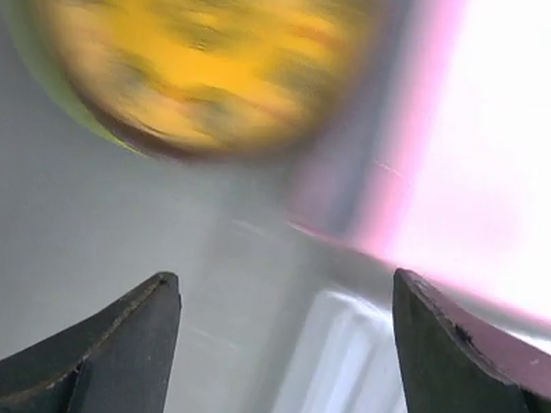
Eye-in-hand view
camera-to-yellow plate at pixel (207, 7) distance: 9.5 in
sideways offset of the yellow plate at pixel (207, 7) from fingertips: left by 1.4 in
